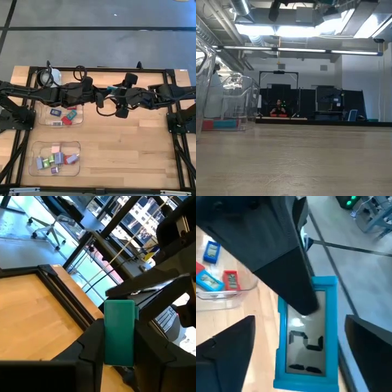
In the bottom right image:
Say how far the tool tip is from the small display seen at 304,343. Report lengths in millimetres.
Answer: 13 millimetres
